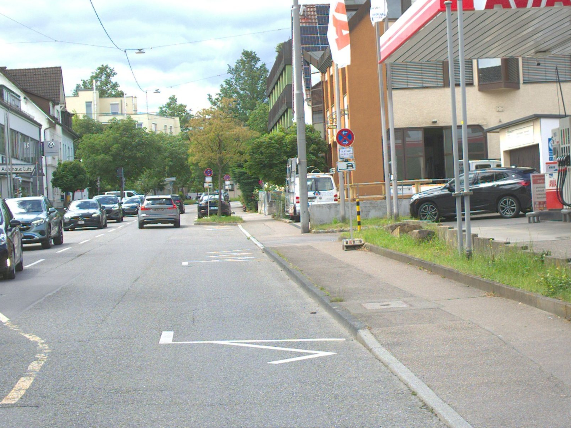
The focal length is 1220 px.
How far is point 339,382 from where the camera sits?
32.8 ft

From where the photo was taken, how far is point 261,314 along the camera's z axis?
15.6 meters

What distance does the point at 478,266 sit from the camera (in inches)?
713

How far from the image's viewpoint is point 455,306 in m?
14.6

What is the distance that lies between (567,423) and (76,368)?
15.8ft

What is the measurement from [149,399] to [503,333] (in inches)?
160

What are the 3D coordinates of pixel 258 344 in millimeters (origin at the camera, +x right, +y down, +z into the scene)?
(-279, 1315, 12431)

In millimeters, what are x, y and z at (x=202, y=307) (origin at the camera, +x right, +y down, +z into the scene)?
(-1141, 1287, 16830)

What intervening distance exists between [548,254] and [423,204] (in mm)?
20014

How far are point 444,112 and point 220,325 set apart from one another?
3769 cm

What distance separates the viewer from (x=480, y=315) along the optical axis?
1341cm

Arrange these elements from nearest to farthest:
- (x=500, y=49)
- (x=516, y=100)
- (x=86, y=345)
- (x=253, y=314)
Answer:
1. (x=86, y=345)
2. (x=253, y=314)
3. (x=500, y=49)
4. (x=516, y=100)

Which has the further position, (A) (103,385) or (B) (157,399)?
(A) (103,385)

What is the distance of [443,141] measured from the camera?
199 feet

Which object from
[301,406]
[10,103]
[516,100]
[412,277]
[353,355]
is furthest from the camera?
[10,103]

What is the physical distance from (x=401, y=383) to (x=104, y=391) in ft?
7.84

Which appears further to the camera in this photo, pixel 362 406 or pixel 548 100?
pixel 548 100

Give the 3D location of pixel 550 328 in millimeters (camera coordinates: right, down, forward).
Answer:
(2581, 1110, 11931)

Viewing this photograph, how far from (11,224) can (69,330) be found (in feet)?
35.5

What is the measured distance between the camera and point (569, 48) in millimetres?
27284

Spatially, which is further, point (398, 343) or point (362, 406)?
point (398, 343)

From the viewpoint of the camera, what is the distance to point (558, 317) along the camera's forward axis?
1272cm

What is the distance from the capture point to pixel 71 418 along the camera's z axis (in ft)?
28.0
